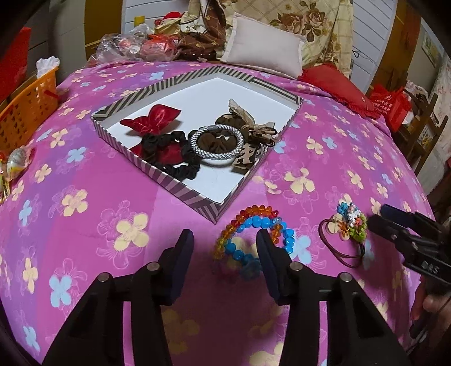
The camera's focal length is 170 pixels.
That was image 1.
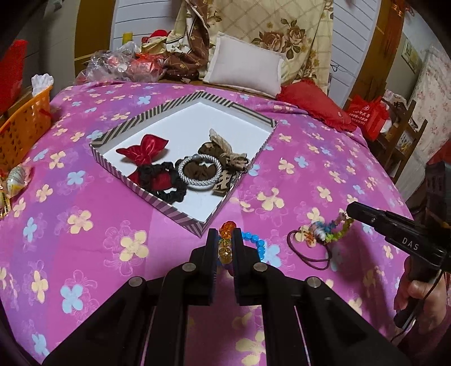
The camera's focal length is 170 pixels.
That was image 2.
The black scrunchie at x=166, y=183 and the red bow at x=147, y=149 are 73 millimetres apart.
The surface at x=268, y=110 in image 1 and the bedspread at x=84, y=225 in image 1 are 346 millimetres apart.
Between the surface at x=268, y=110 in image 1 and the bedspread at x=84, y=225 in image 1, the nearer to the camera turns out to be the bedspread at x=84, y=225 in image 1.
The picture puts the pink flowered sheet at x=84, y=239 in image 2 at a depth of 152 millimetres.
